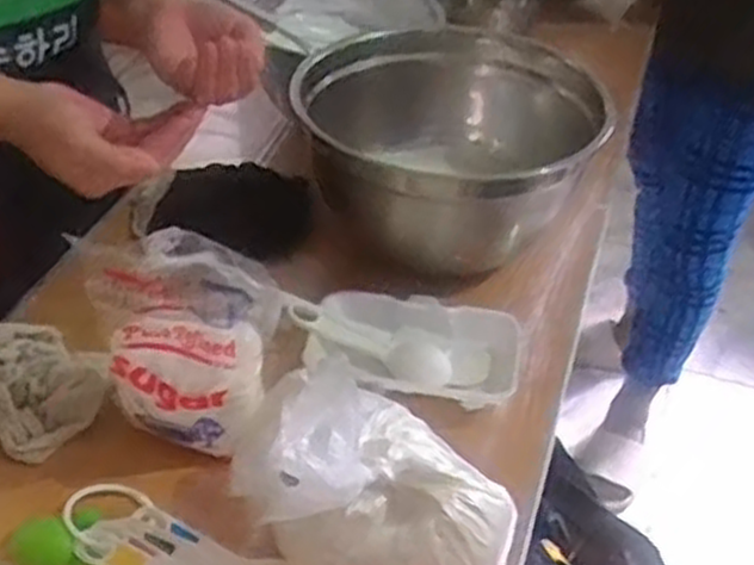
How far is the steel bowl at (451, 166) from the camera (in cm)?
85.8
